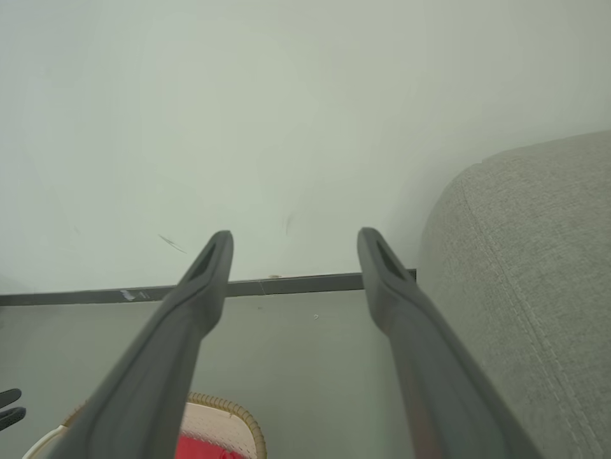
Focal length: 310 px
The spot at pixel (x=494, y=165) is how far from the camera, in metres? ~0.303 metres
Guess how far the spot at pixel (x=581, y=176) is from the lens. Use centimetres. ~24.1 centimetres
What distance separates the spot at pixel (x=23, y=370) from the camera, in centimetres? ~66.1 centimetres
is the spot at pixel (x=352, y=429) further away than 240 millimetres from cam Yes
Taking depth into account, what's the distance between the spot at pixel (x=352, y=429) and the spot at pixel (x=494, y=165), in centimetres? ~40.1 centimetres
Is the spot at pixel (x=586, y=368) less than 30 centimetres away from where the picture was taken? Yes
